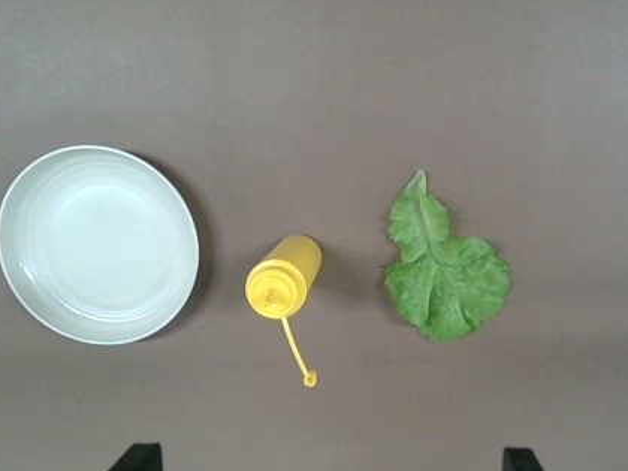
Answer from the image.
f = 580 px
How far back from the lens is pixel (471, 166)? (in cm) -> I'd say 55.7 centimeters.
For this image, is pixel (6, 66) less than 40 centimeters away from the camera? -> No.
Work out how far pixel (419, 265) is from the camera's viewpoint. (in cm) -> It's roughly 56.1 centimeters from the lens.
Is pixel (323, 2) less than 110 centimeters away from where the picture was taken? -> Yes.
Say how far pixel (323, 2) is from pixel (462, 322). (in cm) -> Estimated: 33.7 centimeters.
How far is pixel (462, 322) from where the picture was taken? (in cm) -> Close to 56.9 centimeters.
